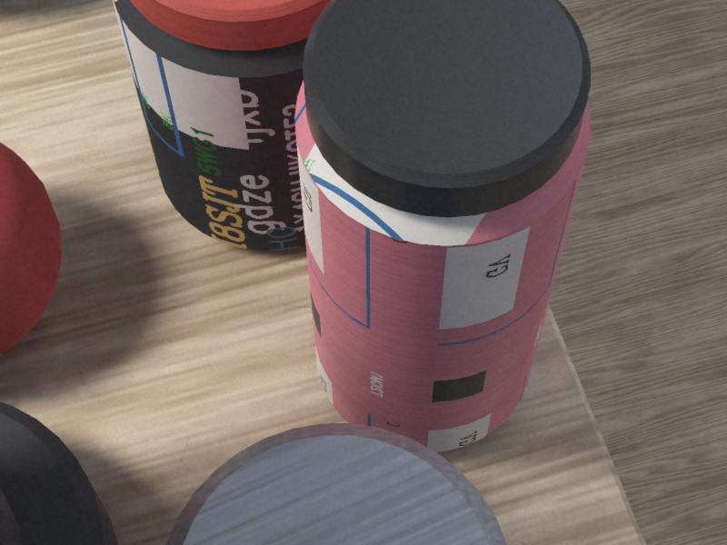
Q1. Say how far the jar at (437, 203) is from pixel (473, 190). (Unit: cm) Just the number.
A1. 0.8

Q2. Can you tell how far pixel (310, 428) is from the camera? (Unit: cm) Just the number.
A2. 25.6

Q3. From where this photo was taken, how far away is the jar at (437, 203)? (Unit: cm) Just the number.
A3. 25.9

